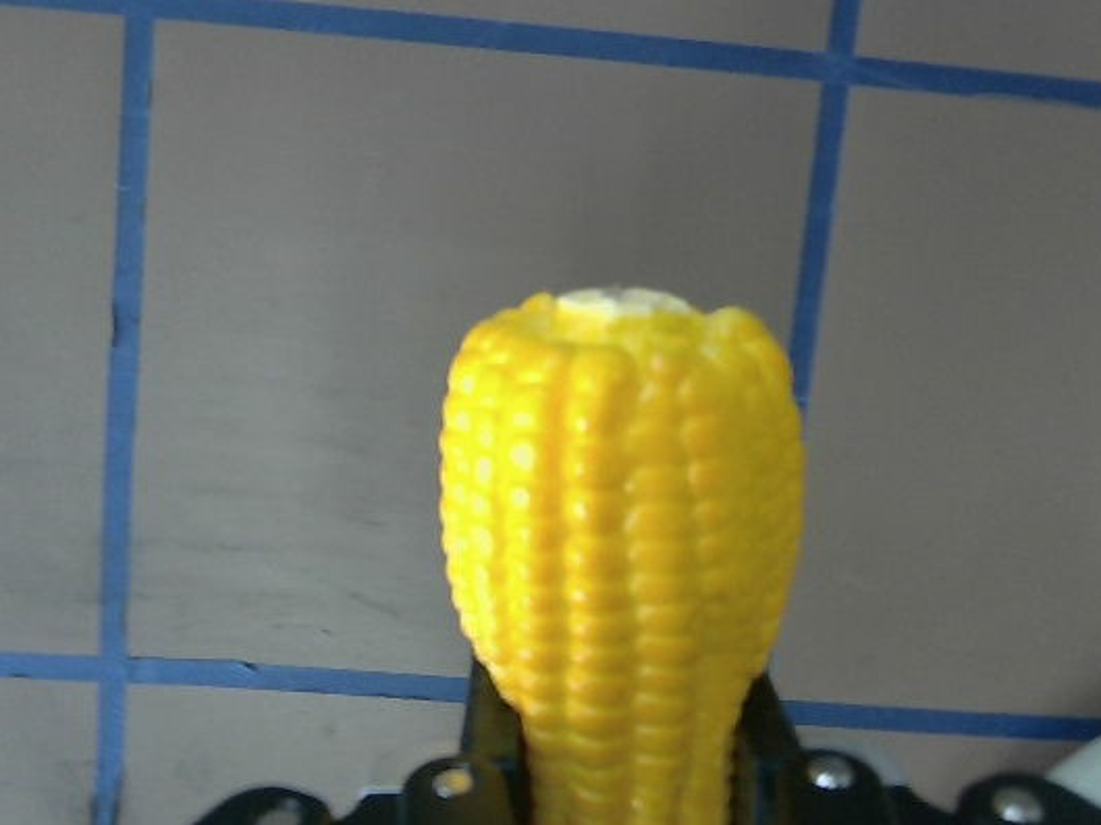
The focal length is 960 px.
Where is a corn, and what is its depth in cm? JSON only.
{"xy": [624, 431], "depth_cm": 12.9}
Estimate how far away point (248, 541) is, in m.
0.352
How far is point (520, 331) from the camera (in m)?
0.142
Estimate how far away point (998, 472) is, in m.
0.358
